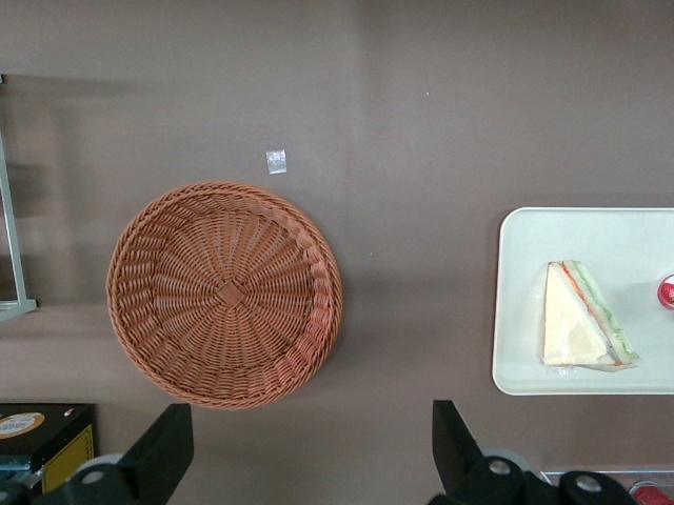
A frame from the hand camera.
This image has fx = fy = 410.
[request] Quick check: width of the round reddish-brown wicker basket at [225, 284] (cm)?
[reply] 29.4 cm
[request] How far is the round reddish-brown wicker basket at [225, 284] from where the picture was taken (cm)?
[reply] 55.0 cm
